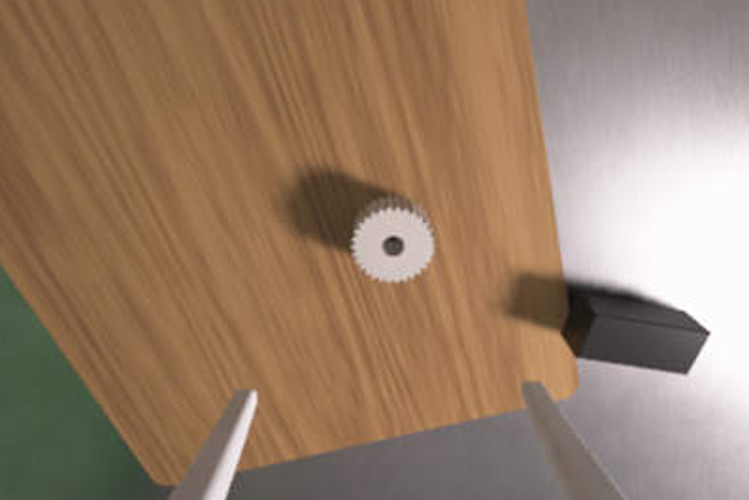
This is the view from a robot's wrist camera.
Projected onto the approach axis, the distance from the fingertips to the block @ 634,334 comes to 8 cm.
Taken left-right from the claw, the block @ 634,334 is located 13 cm to the right.
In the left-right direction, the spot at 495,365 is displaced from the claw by 7 cm to the right.
